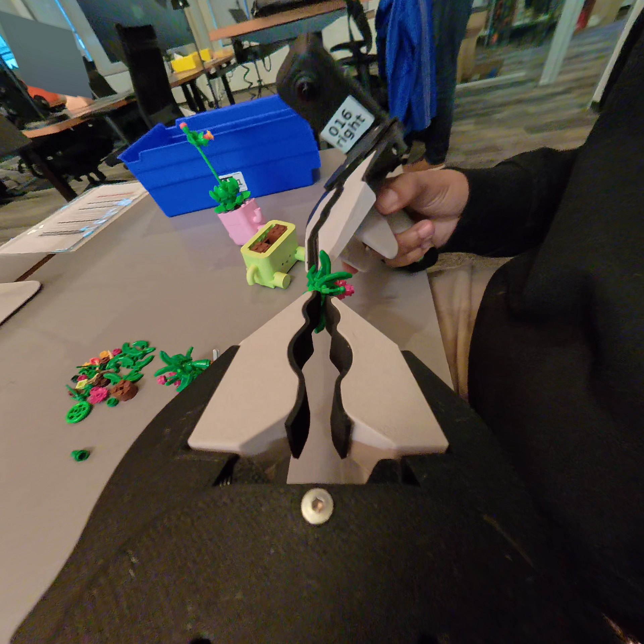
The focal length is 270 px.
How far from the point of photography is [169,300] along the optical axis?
31.8 cm

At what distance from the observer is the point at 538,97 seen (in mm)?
2520

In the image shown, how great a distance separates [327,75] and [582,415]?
0.910 ft

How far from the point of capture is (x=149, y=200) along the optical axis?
553mm

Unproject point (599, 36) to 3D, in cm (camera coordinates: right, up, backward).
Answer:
(346.5, 356.6, -337.7)

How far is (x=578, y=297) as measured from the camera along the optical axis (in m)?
0.167

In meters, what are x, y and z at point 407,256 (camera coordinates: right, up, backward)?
(0.080, 0.061, -0.252)

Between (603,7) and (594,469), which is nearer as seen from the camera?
(594,469)

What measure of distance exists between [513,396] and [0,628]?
322 mm

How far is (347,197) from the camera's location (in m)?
0.172

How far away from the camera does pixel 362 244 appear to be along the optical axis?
0.736 feet

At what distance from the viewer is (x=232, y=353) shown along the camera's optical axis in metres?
0.093

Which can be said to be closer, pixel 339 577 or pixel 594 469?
pixel 339 577

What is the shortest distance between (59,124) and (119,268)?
79.12 inches

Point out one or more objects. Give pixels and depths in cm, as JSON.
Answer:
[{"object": "green toy-brick plant sprig", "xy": [327, 283], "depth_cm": 15.1}, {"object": "lime-green brick pot", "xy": [270, 252], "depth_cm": 27.3}, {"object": "pink pot", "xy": [240, 223], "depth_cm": 33.1}, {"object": "blue bin", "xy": [244, 157], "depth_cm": 41.4}]

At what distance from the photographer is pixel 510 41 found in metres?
3.762

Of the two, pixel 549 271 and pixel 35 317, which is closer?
pixel 549 271

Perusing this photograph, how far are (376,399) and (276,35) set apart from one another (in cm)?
179.5
